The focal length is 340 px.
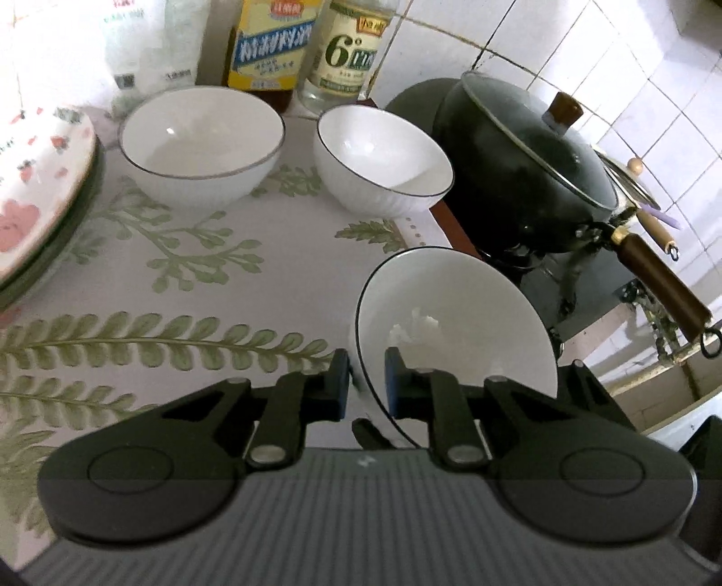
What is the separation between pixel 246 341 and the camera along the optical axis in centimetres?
18.8

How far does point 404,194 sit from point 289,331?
4.55 inches

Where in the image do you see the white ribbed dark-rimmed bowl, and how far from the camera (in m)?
[456,325], 0.197 m

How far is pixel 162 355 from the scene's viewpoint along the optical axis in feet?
0.538

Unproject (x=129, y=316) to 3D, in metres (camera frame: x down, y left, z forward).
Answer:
(0.018, 0.140, 0.166)

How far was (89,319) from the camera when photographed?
0.500 ft

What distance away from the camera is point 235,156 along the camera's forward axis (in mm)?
242

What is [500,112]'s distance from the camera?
295 mm

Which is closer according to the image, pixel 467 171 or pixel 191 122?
pixel 191 122

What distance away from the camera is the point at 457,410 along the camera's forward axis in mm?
78

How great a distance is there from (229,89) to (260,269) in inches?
5.84

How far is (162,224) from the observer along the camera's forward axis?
0.668ft

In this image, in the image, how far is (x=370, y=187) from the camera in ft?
0.714

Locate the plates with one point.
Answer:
(41, 180)

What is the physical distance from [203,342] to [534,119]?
0.379 m

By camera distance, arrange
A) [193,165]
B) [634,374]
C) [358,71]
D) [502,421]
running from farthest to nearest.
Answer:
1. [634,374]
2. [358,71]
3. [193,165]
4. [502,421]

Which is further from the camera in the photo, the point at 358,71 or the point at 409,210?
the point at 358,71

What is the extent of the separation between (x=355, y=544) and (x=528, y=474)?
0.034m

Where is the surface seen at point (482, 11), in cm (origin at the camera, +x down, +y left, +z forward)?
(-36.1, -15.6, 31.4)
